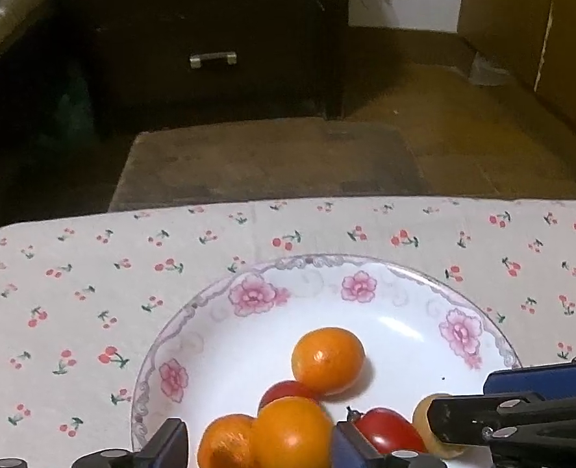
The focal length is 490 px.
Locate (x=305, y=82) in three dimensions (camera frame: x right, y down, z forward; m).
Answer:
(0.040, -0.331, 1.022)

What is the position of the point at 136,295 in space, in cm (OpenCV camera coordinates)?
(-9.6, 3.7, 29.8)

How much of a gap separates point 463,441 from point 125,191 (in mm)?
346

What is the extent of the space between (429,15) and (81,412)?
1.45 m

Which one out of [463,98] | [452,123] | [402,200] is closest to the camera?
[402,200]

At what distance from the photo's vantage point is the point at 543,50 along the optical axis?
3.162ft

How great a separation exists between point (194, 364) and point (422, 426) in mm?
115

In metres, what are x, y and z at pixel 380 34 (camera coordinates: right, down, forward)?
(0.275, -0.604, 1.353)

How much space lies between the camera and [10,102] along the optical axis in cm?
59.2

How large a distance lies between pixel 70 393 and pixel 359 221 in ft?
0.72

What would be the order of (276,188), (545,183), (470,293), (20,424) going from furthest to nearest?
(545,183)
(276,188)
(470,293)
(20,424)

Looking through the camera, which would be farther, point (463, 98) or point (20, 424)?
point (463, 98)

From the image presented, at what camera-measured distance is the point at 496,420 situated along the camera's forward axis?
0.14 metres

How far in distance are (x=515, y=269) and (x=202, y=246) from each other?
21.9 centimetres

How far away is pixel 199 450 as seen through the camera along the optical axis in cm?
18.7

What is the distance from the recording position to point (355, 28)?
1336 millimetres

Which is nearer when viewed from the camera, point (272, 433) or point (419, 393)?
point (272, 433)

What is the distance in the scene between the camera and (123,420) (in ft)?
0.74

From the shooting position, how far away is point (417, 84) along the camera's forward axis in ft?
4.25

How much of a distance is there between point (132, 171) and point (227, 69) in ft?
2.00

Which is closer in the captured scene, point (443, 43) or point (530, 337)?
point (530, 337)

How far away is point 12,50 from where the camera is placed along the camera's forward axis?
59.5 centimetres

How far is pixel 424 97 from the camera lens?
1.23 m
